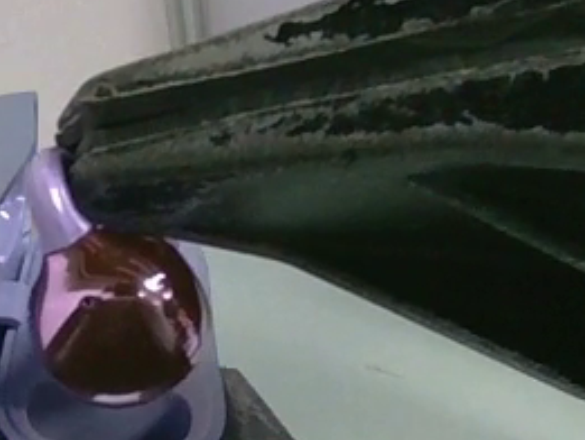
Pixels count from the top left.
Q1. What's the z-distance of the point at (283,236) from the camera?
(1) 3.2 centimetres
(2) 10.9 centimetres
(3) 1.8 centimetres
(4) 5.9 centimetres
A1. (2) 10.9 centimetres

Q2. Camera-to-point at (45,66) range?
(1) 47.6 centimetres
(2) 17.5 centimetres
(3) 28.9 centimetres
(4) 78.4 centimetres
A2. (4) 78.4 centimetres

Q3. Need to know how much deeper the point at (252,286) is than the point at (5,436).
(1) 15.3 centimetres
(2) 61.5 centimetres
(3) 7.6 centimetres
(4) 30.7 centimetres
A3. (2) 61.5 centimetres

